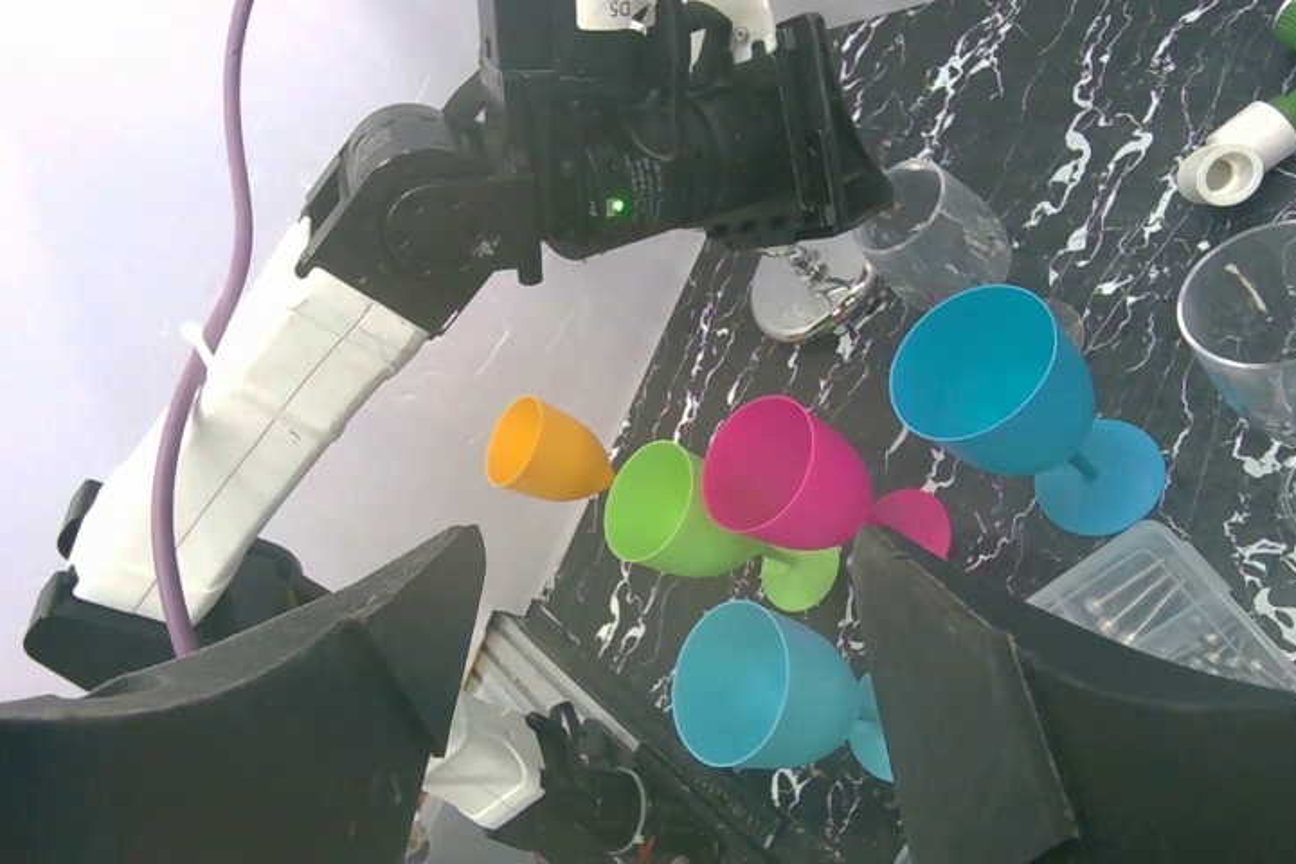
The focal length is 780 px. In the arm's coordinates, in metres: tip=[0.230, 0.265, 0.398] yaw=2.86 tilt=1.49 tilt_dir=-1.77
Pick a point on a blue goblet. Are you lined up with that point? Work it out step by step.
Blue goblet: at (990, 387)
Going straight down, the gripper lands at: (1229, 781)
Gap right in the image ≈ -0.020 m
Gap up in the image ≈ 0.192 m
Image right, in the arm's axes = (cos(yaw), sin(yaw)) = (cos(2.86), sin(2.86)) = (-0.961, 0.278)
Image up, in the arm's axes = (-sin(yaw), cos(yaw)) = (-0.278, -0.961)
Move = gap right * image right + gap up * image up = -0.020 * (-0.961, 0.278) + 0.192 * (-0.278, -0.961) = (-0.034, -0.190) m
Target = tip + move = (0.230, 0.265) + (-0.034, -0.190) = (0.196, 0.075) m
Length of the move = sqrt((-0.034)^2 + (-0.190)^2) = 0.193 m
Lined up (within 0.02 m)? 0.193 >= 0.02, so no
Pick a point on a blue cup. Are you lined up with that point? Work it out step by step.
Blue cup: at (762, 692)
Going straight down, the gripper lands at: (1229, 781)
Gap right in the image ≈ -0.193 m
Gap up in the image ≈ 0.063 m
Image right, in the arm's axes = (cos(yaw), sin(yaw)) = (cos(2.86), sin(2.86)) = (-0.961, 0.278)
Image up, in the arm's axes = (-sin(yaw), cos(yaw)) = (-0.278, -0.961)
Move = gap right * image right + gap up * image up = -0.193 * (-0.961, 0.278) + 0.063 * (-0.278, -0.961) = (0.168, -0.114) m
Target = tip + move = (0.230, 0.265) + (0.168, -0.114) = (0.398, 0.151) m
Length of the move = sqrt(0.168^2 + (-0.114)^2) = 0.203 m
Lined up (within 0.02 m)? 0.203 >= 0.02, so no
